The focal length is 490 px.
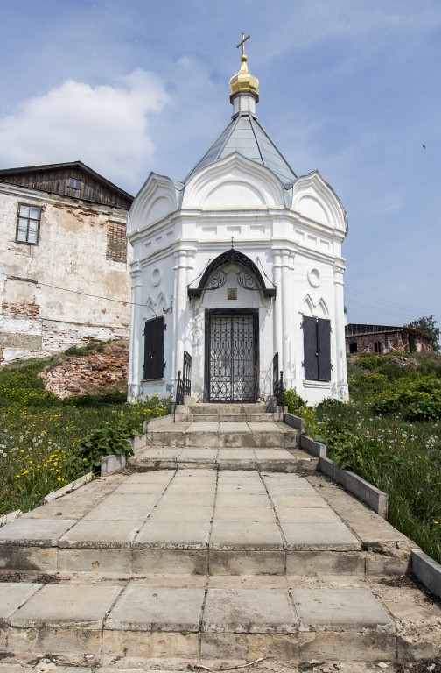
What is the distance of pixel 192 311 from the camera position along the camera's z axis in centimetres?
1152

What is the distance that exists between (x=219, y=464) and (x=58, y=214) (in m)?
19.2

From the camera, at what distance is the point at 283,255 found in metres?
11.6

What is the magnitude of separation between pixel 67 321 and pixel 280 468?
17631 millimetres

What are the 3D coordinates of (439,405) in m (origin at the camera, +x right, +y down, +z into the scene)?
(4.33, 1.36, 9.75)

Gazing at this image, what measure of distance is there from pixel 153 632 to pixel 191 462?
3.59 m

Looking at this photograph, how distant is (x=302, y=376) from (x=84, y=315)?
13613 mm

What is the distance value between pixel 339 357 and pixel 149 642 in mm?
10557

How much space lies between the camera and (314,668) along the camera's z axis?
256cm

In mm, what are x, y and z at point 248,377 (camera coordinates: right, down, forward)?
(659, 942, 11445)

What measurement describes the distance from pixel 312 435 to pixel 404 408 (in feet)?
12.8

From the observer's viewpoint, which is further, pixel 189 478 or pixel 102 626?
pixel 189 478

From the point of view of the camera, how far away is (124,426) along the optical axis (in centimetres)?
684

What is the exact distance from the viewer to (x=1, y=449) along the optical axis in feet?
21.6

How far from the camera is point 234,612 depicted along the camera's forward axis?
2.77 meters

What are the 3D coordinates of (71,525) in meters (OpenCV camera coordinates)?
(-1.17, 1.48, 3.89)

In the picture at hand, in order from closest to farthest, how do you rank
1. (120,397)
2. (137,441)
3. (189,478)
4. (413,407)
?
(189,478)
(137,441)
(413,407)
(120,397)

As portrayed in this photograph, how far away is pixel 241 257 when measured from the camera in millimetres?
11273

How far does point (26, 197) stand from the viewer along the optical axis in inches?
860

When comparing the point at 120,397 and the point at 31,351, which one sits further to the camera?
the point at 31,351

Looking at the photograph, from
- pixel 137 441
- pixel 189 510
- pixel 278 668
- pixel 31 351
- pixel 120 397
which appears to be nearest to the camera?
pixel 278 668

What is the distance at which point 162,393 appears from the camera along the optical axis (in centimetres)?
1166

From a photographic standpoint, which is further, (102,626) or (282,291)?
(282,291)
